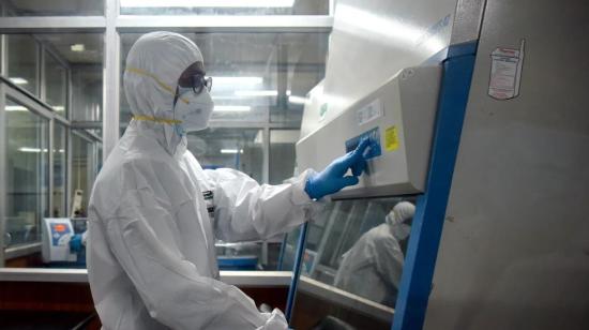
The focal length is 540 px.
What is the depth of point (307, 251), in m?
1.787
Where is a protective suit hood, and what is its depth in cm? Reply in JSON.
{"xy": [157, 85], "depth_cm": 133.0}
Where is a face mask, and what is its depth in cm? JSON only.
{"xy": [194, 109], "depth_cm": 141.5}
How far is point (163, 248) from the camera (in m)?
1.178
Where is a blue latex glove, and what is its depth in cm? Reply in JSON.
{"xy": [338, 173], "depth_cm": 125.0}
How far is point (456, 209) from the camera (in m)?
0.991
